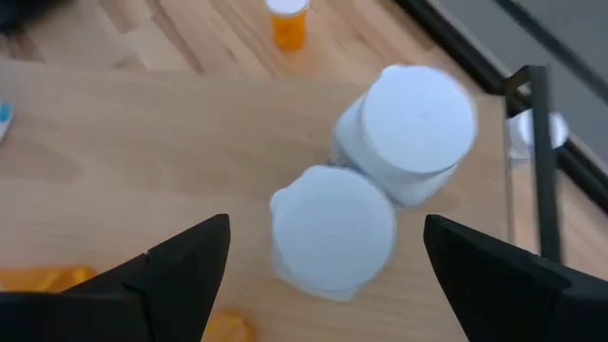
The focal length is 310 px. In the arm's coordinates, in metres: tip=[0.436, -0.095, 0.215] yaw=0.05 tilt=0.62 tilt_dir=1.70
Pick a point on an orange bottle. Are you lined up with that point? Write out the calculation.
Orange bottle: pixel (287, 25)
Going straight down, the gripper lands at: (331, 224)
Error right in the picture ≈ -0.037 m
Error up in the picture ≈ 0.224 m
Picture right, in the arm's axes = (cos(yaw), sin(yaw)) = (cos(0.05), sin(0.05)) = (0.999, 0.050)
Picture up, in the arm's axes = (-sin(yaw), cos(yaw)) = (-0.050, 0.999)
Move = error right × picture right + error up × picture up = -0.037 × (0.999, 0.050) + 0.224 × (-0.050, 0.999) = (-0.048, 0.222) m
Target = tip + move = (0.436, -0.095) + (-0.048, 0.222) = (0.388, 0.127) m
Distance to move = √((-0.048)² + 0.222²) = 0.227 m
Lined up (within 0.02 m)? 0.227 ≥ 0.02, so no
